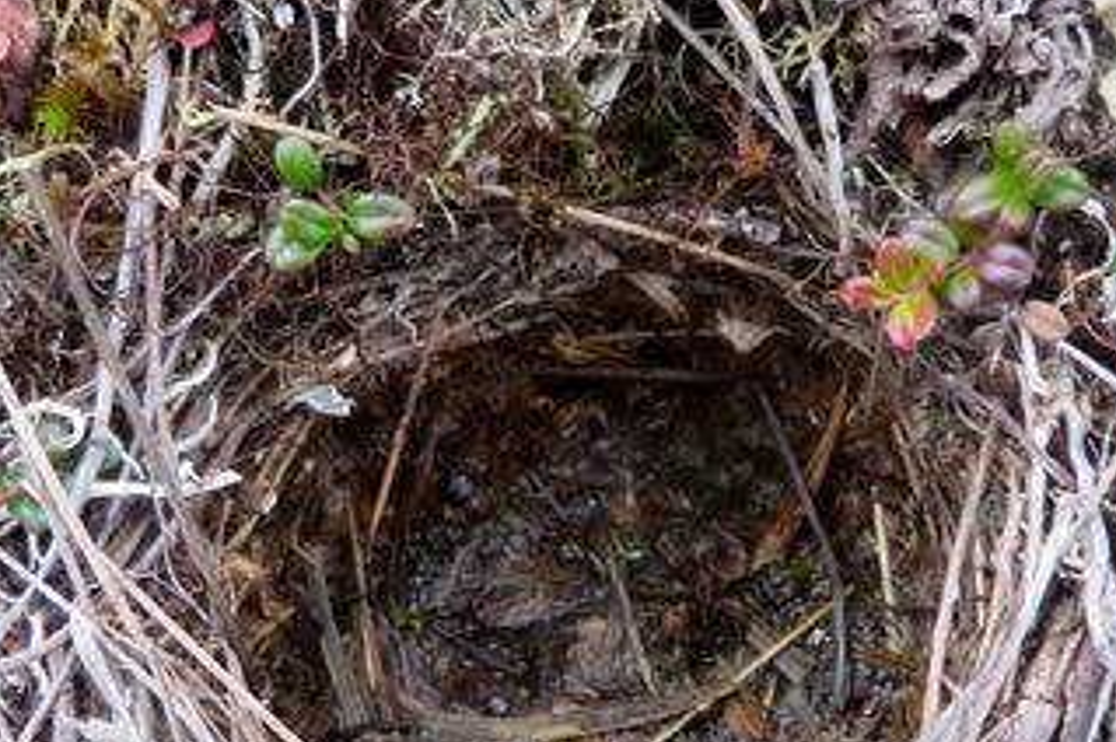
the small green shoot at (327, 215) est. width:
0.012 m
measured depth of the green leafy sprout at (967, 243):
0.240 m
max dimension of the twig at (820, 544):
0.040 m
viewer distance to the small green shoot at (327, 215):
0.246 m
